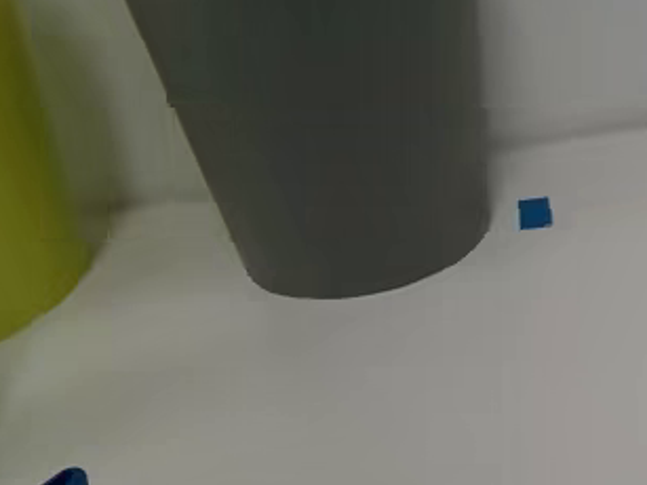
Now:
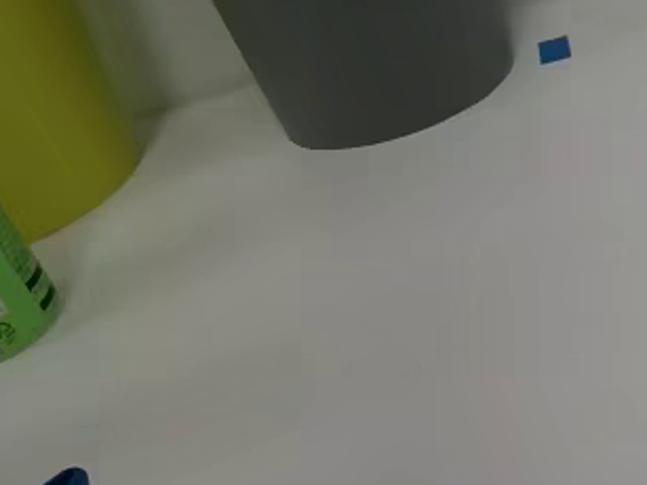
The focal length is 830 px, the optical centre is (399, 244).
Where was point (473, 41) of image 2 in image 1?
[453, 203]
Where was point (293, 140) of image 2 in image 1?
[253, 278]
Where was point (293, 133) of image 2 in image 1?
[254, 272]
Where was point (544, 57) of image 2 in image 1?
[524, 221]
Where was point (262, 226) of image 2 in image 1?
[208, 384]
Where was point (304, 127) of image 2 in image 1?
[266, 267]
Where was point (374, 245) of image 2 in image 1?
[325, 434]
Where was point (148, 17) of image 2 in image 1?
[117, 117]
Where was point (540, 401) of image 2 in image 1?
out of view
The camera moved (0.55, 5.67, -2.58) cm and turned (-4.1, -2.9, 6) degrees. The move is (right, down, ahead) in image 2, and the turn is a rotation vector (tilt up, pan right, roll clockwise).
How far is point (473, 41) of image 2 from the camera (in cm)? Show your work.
Same point in image 1: (453, 203)
Lens distortion: small
With the camera's turn undone = (453, 203) rotated by (4.1, 2.9, -6) degrees = (488, 135)
Shift in y = 135 - 41 = 94 px
Pixels from centre = 135 - 244 = -109 px
Depth = (focal length × move down - pixels from centre × move ahead) / shift = (830 × 5.67 - (-109) × (-2.58)) / 94 = (4706.1 - 281.22) / 94 = 4424.88 / 94 = 47.1 cm
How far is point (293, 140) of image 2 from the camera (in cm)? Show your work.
Same point in image 1: (253, 278)
Lens distortion: small
With the camera's turn undone = (253, 278) rotated by (4.1, 2.9, -6) degrees = (297, 231)
Shift in y = 231 - 140 = 91 px
Pixels from centre = 231 - 244 = -13 px
Depth = (focal length × move down - pixels from centre × move ahead) / shift = (830 × 5.67 - (-13) × (-2.58)) / 91 = (4706.1 - 33.54) / 91 = 4672.56 / 91 = 51.3 cm
